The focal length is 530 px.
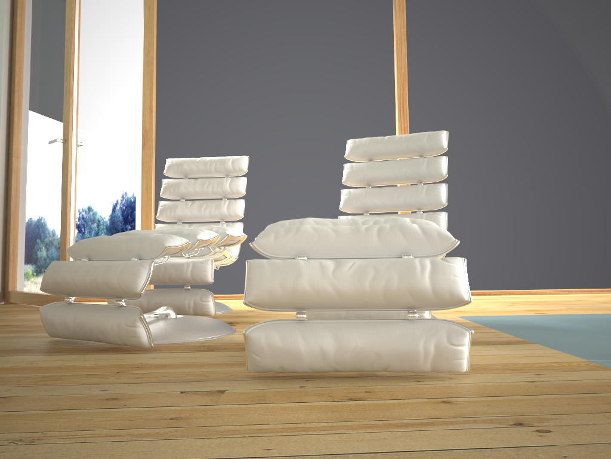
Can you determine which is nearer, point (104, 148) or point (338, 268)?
point (338, 268)

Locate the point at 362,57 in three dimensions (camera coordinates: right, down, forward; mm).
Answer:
(431, -1177, 3999)

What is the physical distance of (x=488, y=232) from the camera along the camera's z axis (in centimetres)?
395

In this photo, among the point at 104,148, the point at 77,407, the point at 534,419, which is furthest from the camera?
the point at 104,148

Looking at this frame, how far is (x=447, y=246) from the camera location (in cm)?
142

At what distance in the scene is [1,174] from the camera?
366cm

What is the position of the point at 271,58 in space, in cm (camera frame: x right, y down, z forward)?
(-26, -116, 396)

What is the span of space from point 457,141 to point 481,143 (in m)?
0.18

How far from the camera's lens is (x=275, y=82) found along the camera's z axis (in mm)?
3944

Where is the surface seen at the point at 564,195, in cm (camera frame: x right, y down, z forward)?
(196, -14, 401)

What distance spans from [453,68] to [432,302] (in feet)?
10.3

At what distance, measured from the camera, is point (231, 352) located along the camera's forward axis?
171 cm

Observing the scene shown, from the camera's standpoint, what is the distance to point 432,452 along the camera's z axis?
828 millimetres

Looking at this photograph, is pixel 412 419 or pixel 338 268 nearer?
pixel 412 419

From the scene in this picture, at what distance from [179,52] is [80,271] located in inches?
98.0

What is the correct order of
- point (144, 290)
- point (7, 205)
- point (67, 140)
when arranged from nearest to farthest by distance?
1. point (144, 290)
2. point (67, 140)
3. point (7, 205)

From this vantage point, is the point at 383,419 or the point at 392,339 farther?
the point at 392,339

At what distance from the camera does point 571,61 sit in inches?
161

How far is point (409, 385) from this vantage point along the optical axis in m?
1.26

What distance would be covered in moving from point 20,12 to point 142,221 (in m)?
1.73

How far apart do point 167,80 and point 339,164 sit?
4.63ft

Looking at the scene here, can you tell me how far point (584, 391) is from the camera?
3.87 ft

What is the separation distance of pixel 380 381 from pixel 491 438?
427 mm
